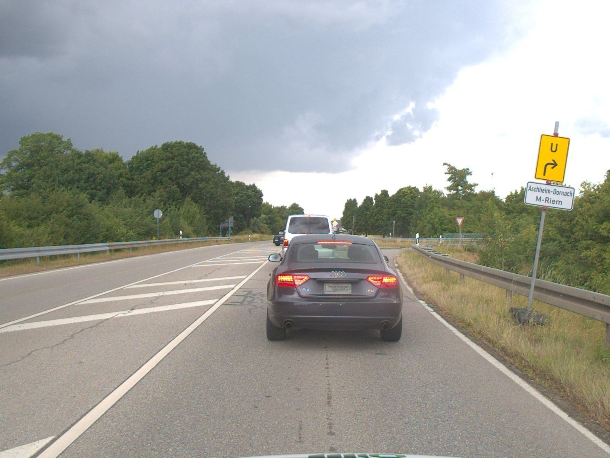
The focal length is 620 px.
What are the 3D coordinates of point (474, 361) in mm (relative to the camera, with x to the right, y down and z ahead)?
(1957, 1455, 7059)

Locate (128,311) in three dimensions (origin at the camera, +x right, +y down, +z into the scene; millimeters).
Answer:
(-3129, 1390, 11028)

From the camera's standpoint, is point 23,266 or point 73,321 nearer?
point 73,321

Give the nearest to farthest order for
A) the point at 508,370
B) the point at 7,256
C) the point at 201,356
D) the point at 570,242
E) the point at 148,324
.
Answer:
the point at 508,370 < the point at 201,356 < the point at 148,324 < the point at 7,256 < the point at 570,242

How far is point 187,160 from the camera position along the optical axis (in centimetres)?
7719

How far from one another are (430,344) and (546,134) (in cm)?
330

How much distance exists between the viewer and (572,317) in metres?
9.38

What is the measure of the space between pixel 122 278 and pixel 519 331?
1337cm

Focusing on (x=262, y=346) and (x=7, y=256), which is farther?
(x=7, y=256)

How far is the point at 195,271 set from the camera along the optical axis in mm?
20929

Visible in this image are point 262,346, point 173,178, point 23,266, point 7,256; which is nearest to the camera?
point 262,346

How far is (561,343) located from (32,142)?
82.0m

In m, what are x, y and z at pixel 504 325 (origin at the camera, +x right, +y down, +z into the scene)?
(2.70, 1.25, 8.27)

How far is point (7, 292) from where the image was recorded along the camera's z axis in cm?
1421

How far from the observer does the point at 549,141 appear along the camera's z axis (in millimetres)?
8599

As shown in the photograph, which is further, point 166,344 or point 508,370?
point 166,344

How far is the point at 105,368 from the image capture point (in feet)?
21.9

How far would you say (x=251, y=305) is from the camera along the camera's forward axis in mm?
12264

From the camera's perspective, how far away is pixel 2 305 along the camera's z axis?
11878 millimetres

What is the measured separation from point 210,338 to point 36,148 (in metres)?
78.2

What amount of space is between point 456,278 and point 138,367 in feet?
37.5

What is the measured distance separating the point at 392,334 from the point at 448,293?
5014 millimetres

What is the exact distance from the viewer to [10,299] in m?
13.0
